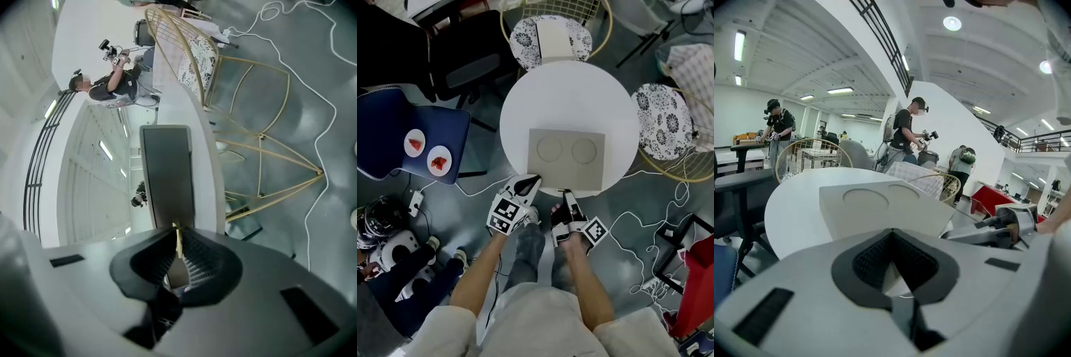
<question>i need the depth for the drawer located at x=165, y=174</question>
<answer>0.10 m.</answer>
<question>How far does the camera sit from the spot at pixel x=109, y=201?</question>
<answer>3.80 m.</answer>
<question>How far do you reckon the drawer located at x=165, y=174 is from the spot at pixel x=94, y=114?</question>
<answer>4.40 m.</answer>
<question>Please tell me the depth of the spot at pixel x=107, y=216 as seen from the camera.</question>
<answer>3.46 m.</answer>
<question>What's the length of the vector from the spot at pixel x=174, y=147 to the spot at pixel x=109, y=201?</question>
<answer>4.73 m.</answer>
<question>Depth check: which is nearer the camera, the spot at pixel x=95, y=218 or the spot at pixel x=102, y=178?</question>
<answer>The spot at pixel x=95, y=218.</answer>
